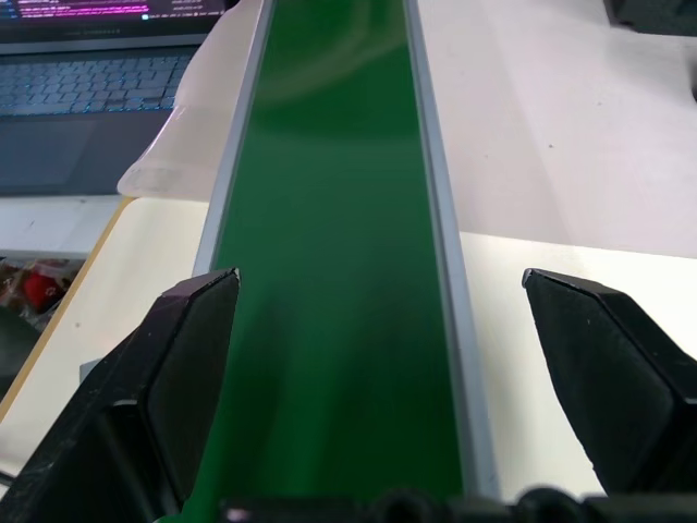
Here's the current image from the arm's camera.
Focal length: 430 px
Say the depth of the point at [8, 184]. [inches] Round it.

14 inches.

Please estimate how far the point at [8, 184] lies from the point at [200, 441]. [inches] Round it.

Estimated: 15 inches.

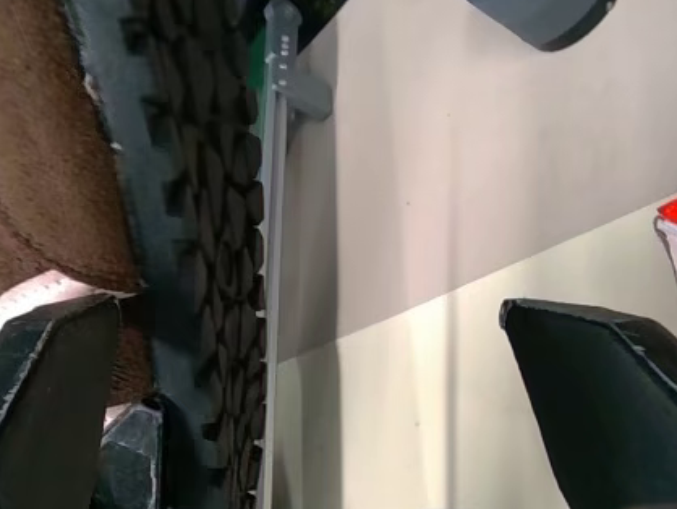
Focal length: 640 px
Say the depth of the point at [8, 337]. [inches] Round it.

3 inches.

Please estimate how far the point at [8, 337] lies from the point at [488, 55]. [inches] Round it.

Estimated: 15 inches.

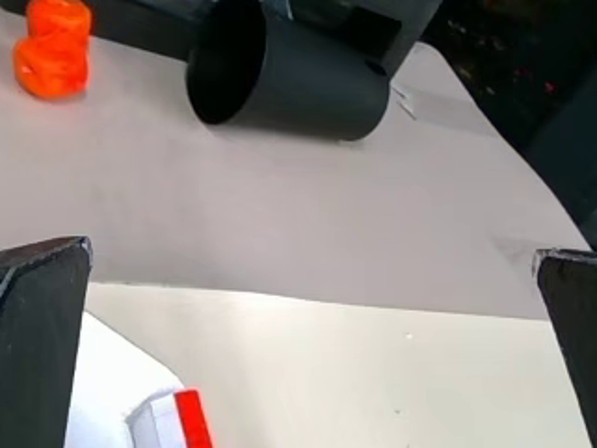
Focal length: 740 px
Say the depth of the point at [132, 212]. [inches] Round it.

13 inches.

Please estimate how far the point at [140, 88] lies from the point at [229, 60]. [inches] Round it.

Estimated: 2 inches.

